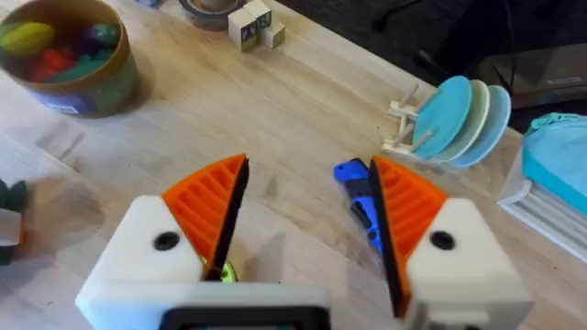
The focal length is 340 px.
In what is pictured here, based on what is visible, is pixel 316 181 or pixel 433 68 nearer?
pixel 316 181

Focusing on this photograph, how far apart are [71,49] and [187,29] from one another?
173mm

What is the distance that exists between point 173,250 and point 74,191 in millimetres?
390

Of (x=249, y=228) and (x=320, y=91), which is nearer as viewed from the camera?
(x=249, y=228)

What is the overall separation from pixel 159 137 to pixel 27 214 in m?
0.18

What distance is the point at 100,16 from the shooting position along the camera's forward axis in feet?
1.43

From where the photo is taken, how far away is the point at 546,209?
44.0cm

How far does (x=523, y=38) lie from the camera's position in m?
1.75

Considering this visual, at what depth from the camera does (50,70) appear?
0.41 meters

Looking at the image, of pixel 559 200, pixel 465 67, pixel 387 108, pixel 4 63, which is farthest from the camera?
pixel 465 67

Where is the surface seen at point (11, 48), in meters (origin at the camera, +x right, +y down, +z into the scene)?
(-0.325, -0.128, 0.381)

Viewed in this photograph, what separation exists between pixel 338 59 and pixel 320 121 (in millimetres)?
124

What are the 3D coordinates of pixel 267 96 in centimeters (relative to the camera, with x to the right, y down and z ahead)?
(-4.6, -9.6, 50.8)

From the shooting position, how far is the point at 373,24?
168.9cm

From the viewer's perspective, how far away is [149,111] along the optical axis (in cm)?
48.0

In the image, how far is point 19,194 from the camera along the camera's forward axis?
0.40 m

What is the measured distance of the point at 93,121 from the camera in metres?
0.46
